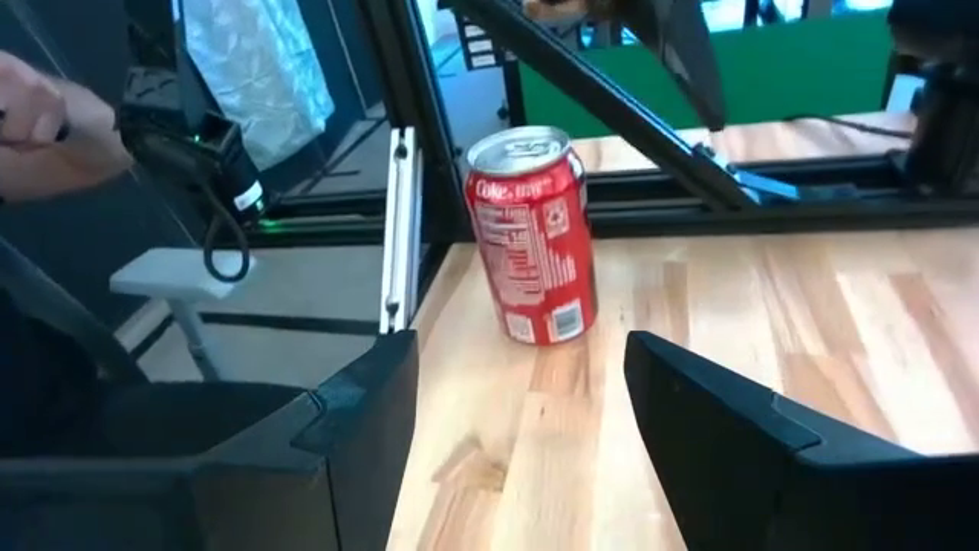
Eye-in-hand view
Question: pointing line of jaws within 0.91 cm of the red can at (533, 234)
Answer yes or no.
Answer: no

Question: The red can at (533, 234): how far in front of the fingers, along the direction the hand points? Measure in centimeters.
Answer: 15.0 cm

